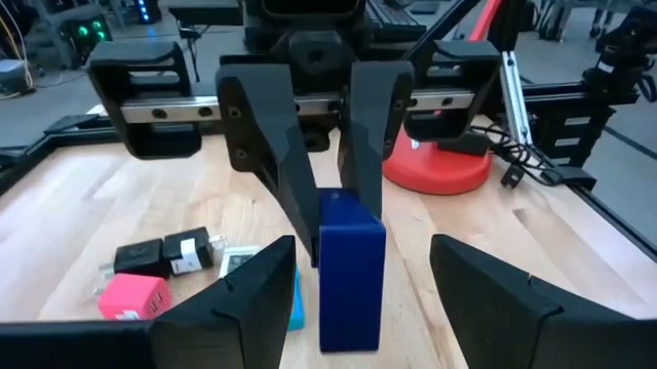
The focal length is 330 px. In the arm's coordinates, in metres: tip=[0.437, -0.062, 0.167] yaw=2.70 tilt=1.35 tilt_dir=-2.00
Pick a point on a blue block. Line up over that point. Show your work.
Blue block: at (352, 231)
Spot straight below the gripper: (362, 245)
Offset right in the image ≈ -0.005 m
Offset up in the image ≈ -0.018 m (measured parallel to the ground, though from here the point appears above the landing spot)
Image right, in the arm's axes = (cos(yaw), sin(yaw)) = (cos(2.70), sin(2.70)) = (-0.904, 0.427)
Image up, in the arm's axes = (-sin(yaw), cos(yaw)) = (-0.427, -0.904)
Move = offset right × image right + offset up × image up = -0.005 × (-0.904, 0.427) + (-0.018) × (-0.427, -0.904) = (0.012, 0.014) m
Target = tip + move = (0.437, -0.062) + (0.012, 0.014) = (0.449, -0.048) m
Distance to move = √(0.012² + 0.014²) = 0.018 m
Lined up to begin with (within 0.02 m)? 0.018 < 0.02, so yes
